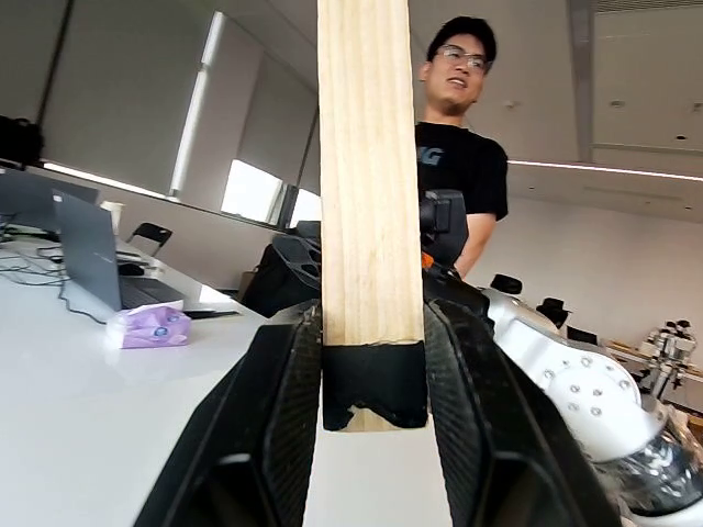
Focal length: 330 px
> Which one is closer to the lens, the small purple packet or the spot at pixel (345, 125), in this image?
the spot at pixel (345, 125)
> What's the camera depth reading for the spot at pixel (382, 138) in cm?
10.2cm
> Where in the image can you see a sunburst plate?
not visible
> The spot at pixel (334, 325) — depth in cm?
9.5cm
